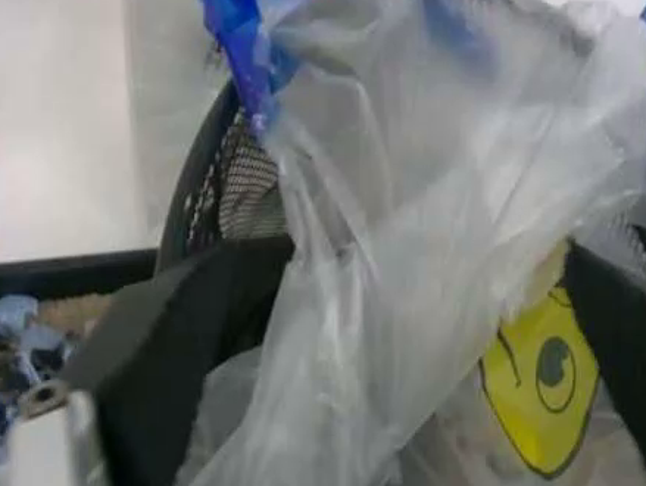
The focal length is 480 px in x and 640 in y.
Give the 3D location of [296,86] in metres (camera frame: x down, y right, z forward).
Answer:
(-0.037, -0.008, 0.155)

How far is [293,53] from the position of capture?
0.155 m

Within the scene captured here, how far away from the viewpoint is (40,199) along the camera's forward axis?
0.463 m

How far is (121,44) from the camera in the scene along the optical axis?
0.392 m

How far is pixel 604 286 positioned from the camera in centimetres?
11.0

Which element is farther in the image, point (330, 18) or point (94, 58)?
point (94, 58)

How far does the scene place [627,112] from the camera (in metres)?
0.171

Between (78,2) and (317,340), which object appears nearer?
(317,340)

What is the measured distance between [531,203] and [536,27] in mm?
56

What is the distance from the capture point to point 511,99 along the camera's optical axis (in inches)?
6.56

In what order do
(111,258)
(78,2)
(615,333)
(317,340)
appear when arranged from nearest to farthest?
(615,333) → (317,340) → (78,2) → (111,258)

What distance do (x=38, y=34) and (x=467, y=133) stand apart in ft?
1.129

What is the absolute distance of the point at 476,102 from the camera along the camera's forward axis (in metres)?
0.165

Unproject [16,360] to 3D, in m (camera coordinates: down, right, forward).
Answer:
(0.089, -0.308, 0.500)

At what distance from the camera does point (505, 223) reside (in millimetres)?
154

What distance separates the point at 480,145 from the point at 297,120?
0.202 feet

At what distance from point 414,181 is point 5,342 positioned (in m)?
0.499

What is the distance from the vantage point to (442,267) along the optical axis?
0.480ft

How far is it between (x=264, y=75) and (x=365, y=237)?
0.167ft

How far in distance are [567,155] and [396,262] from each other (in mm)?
72

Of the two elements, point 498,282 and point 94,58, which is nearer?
point 498,282

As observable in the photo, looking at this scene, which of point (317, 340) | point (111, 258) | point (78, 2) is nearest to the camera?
point (317, 340)

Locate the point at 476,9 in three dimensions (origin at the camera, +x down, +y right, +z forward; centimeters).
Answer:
(-6.4, 5.7, 17.5)
